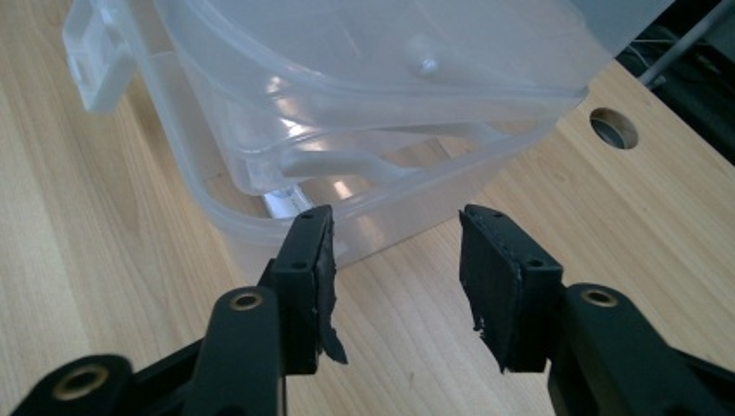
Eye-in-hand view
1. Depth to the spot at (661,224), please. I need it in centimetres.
30.5 centimetres
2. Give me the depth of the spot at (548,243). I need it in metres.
0.276 metres
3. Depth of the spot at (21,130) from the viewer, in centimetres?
24.2 centimetres
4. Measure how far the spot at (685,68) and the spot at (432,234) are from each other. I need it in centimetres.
194.5 centimetres
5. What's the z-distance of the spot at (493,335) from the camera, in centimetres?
8.3 centimetres
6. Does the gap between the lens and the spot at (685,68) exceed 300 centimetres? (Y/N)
N
